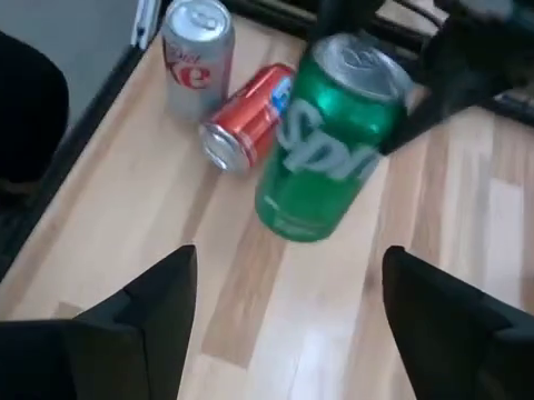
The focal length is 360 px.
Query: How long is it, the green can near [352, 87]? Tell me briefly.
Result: It's 0.138 metres long.
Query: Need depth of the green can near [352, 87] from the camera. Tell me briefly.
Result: It's 0.179 metres away.
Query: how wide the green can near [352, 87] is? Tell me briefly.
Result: Best guess: 0.059 metres.
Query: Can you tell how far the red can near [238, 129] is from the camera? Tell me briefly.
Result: 0.347 metres, roughly.
